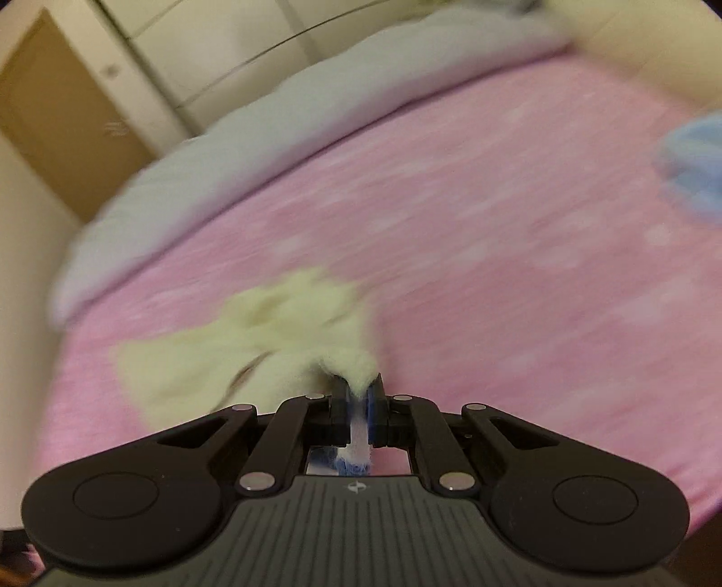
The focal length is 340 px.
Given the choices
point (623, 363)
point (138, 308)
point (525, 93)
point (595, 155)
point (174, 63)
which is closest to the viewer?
point (623, 363)

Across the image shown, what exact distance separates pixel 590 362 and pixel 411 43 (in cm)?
89.4

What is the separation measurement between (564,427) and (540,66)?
0.85m

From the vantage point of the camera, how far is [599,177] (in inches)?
14.69

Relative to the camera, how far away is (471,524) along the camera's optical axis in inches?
1.77

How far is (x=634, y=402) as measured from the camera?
22.1 centimetres

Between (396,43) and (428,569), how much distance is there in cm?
105.9

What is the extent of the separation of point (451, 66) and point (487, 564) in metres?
0.91

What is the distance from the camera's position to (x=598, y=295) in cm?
29.1

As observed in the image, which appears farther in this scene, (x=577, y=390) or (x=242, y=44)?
(x=242, y=44)

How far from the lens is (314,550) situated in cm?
4.1

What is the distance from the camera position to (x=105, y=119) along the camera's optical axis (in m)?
1.38

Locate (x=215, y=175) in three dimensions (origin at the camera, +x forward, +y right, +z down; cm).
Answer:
(80.2, -38.4, -34.4)

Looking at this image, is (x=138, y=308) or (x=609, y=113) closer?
(x=609, y=113)

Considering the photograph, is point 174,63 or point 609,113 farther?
point 174,63

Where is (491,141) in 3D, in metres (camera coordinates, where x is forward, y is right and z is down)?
(0.519, 0.231, -0.290)

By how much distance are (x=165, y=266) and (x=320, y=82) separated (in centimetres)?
64.5

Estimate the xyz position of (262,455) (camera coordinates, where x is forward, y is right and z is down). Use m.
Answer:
(0.066, -0.021, 0.032)

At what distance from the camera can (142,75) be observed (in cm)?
131.0

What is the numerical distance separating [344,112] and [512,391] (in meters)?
0.76

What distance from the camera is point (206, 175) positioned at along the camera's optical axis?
2.661 feet

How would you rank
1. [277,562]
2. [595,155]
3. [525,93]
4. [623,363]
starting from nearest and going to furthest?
[277,562]
[623,363]
[595,155]
[525,93]

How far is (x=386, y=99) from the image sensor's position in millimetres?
737
